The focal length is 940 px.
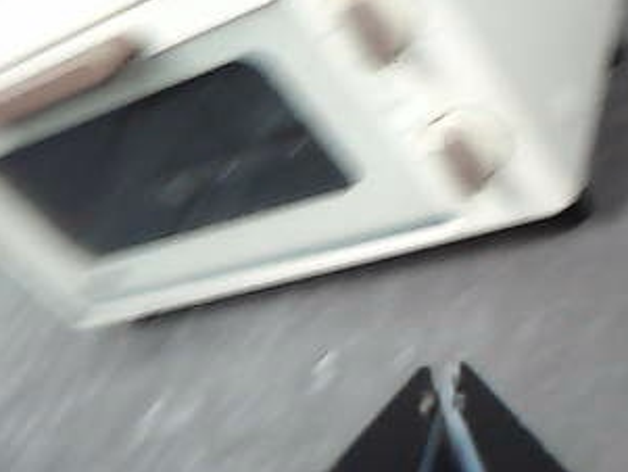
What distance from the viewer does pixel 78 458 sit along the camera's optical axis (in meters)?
0.577

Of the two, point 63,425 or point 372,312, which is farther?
point 63,425

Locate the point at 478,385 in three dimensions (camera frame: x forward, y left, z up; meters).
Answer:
(0.132, -0.023, -0.021)

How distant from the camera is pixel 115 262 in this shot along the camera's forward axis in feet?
1.935

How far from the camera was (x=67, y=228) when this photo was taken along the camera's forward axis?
1.916 feet

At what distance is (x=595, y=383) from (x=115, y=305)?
344 millimetres

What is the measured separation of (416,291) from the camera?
498 mm

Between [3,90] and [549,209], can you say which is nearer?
[549,209]

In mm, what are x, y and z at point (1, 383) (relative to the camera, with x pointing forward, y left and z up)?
(721, 222, -105)

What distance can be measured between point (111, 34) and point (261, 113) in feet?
0.248

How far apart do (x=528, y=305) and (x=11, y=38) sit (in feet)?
0.986

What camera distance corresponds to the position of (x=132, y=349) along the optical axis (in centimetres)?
63.8

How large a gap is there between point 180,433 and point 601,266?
0.819ft

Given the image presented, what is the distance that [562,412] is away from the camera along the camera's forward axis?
14.79 inches

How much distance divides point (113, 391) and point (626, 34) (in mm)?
390

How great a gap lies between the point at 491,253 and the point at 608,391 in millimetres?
129

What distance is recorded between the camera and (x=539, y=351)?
40.9 centimetres

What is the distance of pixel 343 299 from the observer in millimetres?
535

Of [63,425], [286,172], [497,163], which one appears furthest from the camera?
[63,425]

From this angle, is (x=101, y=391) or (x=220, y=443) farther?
(x=101, y=391)

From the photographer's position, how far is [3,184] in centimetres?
57.3

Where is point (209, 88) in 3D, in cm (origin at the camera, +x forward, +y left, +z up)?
(45.7, 4.9, 7.0)

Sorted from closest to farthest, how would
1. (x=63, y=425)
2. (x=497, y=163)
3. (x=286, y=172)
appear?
(x=497, y=163) → (x=286, y=172) → (x=63, y=425)
